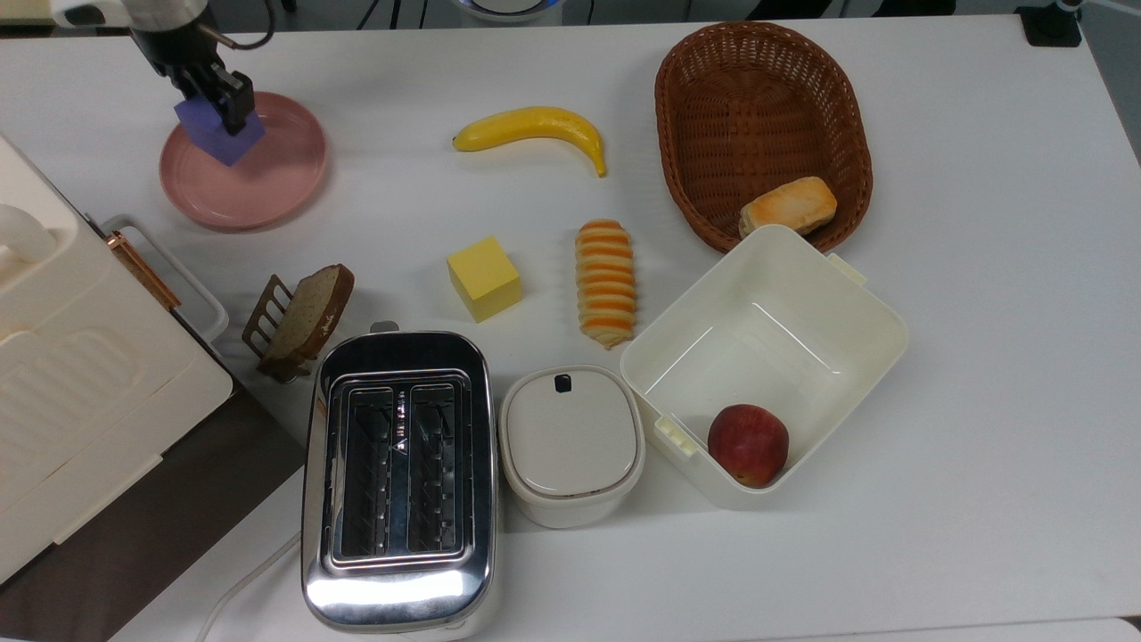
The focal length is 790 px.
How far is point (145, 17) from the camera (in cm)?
69.4
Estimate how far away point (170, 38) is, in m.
0.729
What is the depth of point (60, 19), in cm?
68.9
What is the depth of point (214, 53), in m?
0.776
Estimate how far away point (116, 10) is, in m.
0.686
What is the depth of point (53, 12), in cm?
68.4
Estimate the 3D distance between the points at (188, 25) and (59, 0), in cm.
10.0
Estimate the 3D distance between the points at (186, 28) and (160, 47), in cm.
3.2
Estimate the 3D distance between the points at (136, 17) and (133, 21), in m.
0.009
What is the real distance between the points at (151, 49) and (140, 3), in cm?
7.2
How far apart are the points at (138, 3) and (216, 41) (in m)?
0.098
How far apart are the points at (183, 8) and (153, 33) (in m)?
0.046
